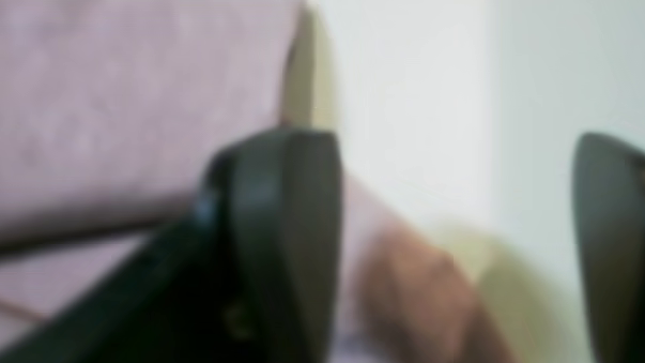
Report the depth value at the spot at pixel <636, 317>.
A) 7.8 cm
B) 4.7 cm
A

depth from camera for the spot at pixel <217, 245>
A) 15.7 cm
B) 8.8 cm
B

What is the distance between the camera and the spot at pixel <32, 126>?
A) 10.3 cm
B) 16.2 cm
B

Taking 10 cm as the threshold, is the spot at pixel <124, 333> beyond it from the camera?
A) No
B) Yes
A

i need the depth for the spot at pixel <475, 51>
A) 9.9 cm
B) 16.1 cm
B

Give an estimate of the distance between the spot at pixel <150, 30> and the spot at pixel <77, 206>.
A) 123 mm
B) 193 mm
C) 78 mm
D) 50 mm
D

